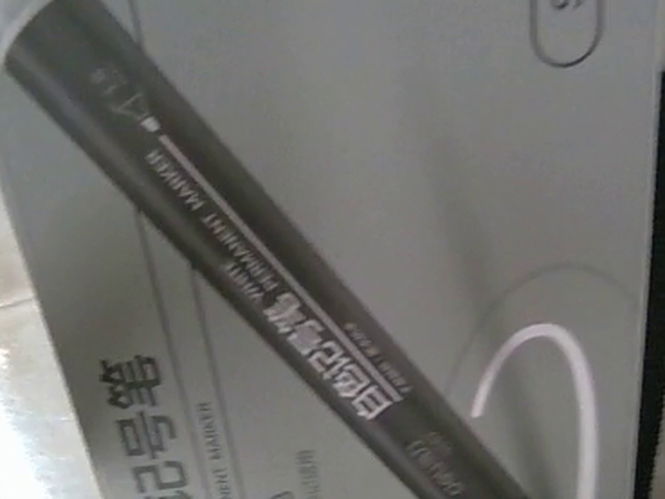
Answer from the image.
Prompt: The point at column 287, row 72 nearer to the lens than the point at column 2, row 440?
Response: Yes

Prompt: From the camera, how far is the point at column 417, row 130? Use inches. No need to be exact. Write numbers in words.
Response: Four inches

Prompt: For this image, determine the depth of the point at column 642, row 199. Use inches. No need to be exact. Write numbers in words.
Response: Four inches

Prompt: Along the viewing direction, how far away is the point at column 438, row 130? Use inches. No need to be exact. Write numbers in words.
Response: Four inches

